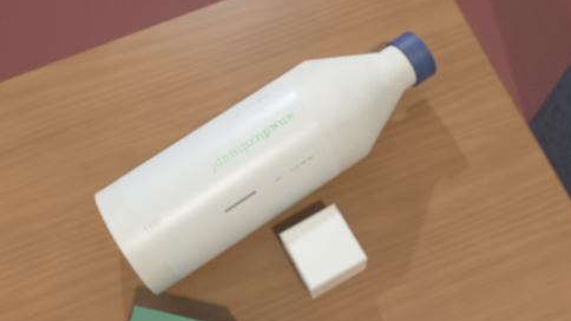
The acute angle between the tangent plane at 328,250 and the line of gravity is 90°.
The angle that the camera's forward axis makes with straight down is 19°.
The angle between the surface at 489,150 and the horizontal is 0°.
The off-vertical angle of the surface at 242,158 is 79°.
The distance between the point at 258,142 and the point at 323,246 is 0.06 m.
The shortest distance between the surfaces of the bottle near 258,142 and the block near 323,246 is 0.01 m.
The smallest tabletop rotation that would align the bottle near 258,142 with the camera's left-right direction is 34°.
